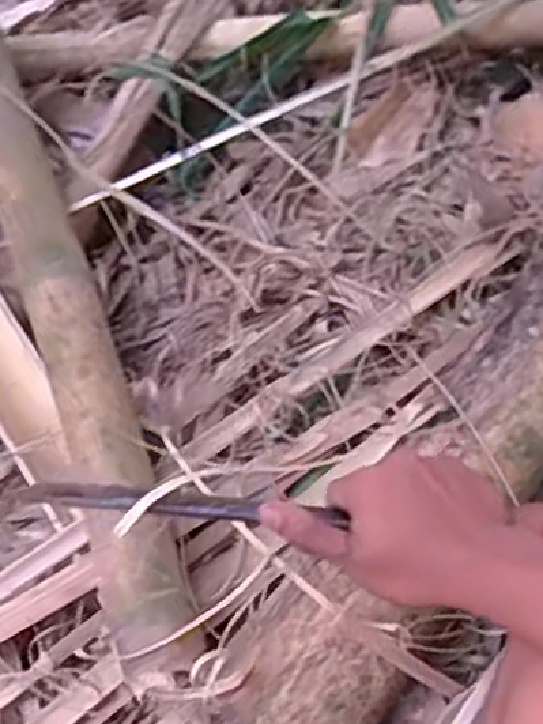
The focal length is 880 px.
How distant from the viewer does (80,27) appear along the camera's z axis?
3.747ft

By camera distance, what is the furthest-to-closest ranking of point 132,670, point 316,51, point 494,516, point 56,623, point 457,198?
1. point 316,51
2. point 457,198
3. point 56,623
4. point 132,670
5. point 494,516

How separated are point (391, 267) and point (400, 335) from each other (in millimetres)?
101

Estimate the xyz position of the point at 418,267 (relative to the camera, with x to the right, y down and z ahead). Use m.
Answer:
(0.151, -0.095, 0.902)

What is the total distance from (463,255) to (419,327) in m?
0.083

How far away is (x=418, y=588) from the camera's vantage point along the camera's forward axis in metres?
0.474

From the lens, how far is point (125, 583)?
675 millimetres

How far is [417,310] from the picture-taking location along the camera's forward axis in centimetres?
83.3

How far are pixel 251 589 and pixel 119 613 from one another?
0.107 meters

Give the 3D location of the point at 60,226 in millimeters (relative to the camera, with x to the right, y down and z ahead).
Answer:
(-195, -125, 869)

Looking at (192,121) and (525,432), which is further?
(192,121)

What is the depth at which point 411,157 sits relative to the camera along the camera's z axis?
0.971 m

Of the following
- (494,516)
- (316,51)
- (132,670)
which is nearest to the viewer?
(494,516)

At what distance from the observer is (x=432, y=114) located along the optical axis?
1.001 m

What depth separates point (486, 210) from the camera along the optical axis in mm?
841

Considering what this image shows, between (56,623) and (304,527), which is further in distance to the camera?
(56,623)

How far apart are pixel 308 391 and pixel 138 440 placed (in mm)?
162

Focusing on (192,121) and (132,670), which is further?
(192,121)

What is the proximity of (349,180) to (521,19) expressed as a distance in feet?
0.870

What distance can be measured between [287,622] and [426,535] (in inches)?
7.61

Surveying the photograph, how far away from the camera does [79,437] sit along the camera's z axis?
2.472 feet

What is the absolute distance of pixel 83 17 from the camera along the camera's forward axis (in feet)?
3.792

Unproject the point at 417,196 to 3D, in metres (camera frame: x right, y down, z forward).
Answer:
(0.155, -0.172, 0.935)
